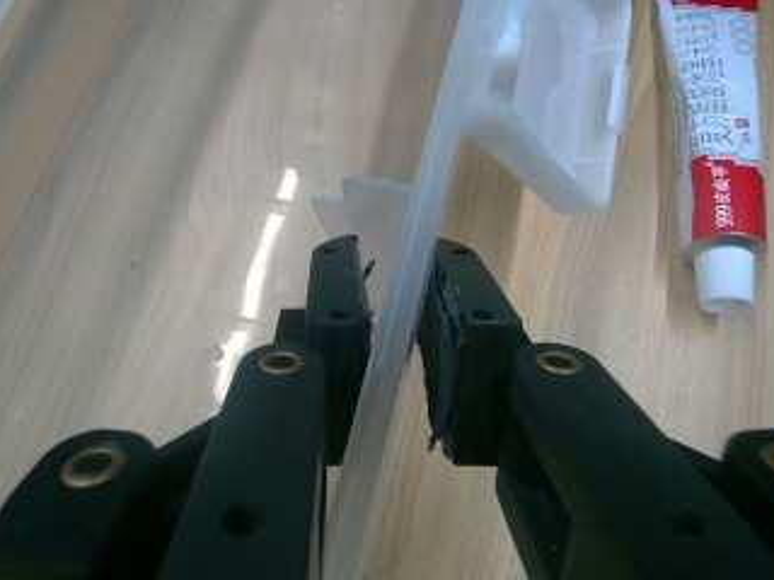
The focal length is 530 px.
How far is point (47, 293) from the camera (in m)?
0.20
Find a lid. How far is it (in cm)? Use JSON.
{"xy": [724, 262], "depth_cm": 15.1}
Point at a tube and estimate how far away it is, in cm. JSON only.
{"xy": [709, 27], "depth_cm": 18.4}
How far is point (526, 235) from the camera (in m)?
0.18
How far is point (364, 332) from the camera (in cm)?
8.7
